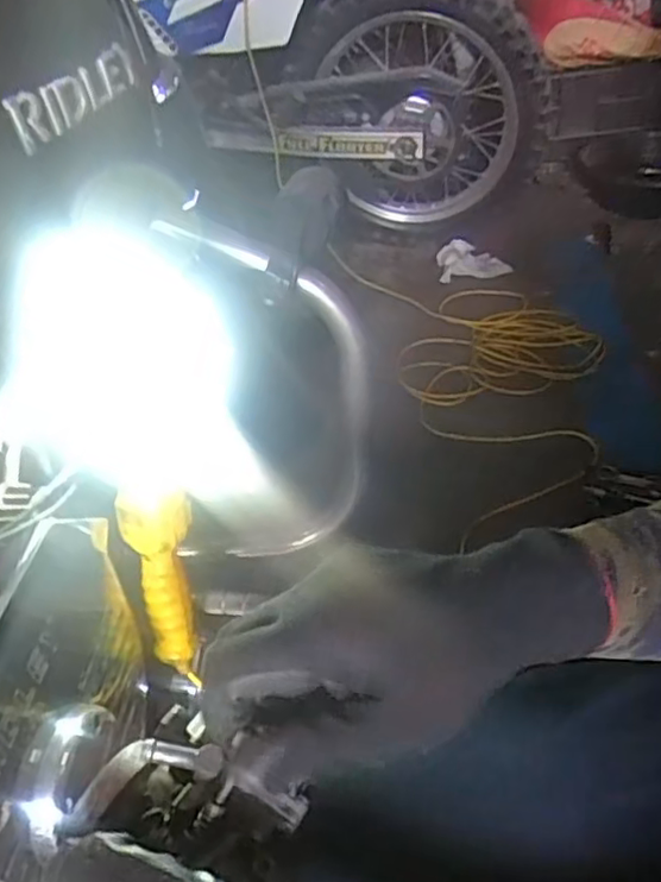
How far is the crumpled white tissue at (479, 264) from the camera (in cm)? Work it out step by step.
Endpoints: (440, 277), (512, 270)
Physical size ≈ 17.9 cm
Apparent size = √((512 − 440)² + (277 − 270)²) = 72 px
Focal length ≈ 720 px
Depth = focal length × physical size / apparent size = 720 × 17.9 / 72 = 179.0 cm
